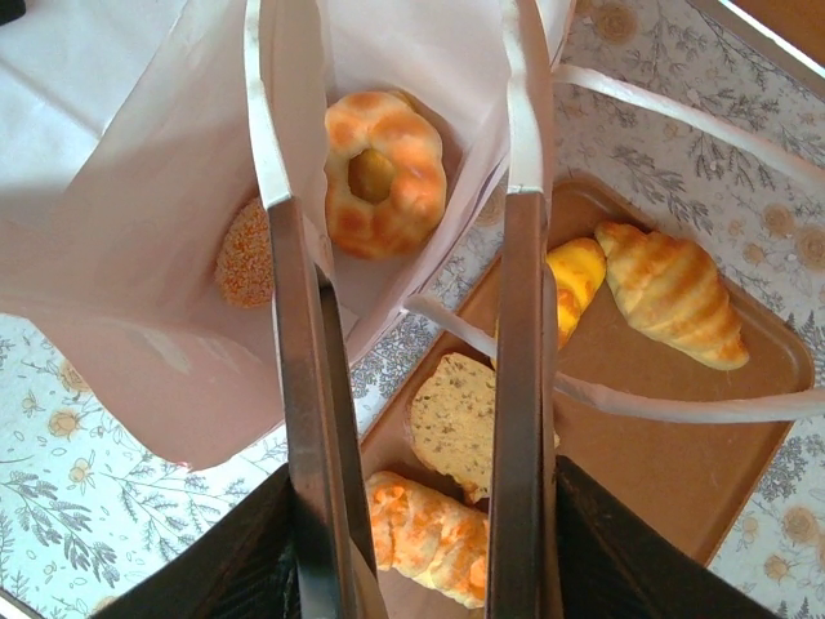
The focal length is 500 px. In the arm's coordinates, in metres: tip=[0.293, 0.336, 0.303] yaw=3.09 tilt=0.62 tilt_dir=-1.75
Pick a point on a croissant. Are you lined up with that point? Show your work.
Croissant: pixel (672, 295)
Going straight down, the gripper lands at: (389, 412)
Error right in the picture ≈ 0.201 m
Error up in the picture ≈ 0.078 m
Picture right, in the arm's axes = (cos(yaw), sin(yaw)) = (cos(3.09), sin(3.09)) = (-0.999, 0.052)
Picture up, in the arm's axes = (-sin(yaw), cos(yaw)) = (-0.052, -0.999)
Move = error right × picture right + error up × picture up = 0.201 × (-0.999, 0.052) + 0.078 × (-0.052, -0.999) = (-0.205, -0.067) m
Goal = tip + move = (0.293, 0.336) + (-0.205, -0.067) = (0.088, 0.269) m
Distance to move = √((-0.205)² + (-0.067)²) = 0.216 m
Lined up (within 0.02 m)? 0.216 ≥ 0.02, so no
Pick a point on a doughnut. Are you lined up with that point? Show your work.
Doughnut: pixel (384, 205)
Going straight down, the gripper lands at: (389, 412)
Error right in the picture ≈ -0.004 m
Error up in the picture ≈ 0.131 m
Picture right, in the arm's axes = (cos(yaw), sin(yaw)) = (cos(3.09), sin(3.09)) = (-0.999, 0.052)
Picture up, in the arm's axes = (-sin(yaw), cos(yaw)) = (-0.052, -0.999)
Move = error right × picture right + error up × picture up = -0.004 × (-0.999, 0.052) + 0.131 × (-0.052, -0.999) = (-0.003, -0.131) m
Goal = tip + move = (0.293, 0.336) + (-0.003, -0.131) = (0.290, 0.205) m
Distance to move = √((-0.003)² + (-0.131)²) = 0.131 m
Lined up (within 0.02 m)? 0.131 ≥ 0.02, so no
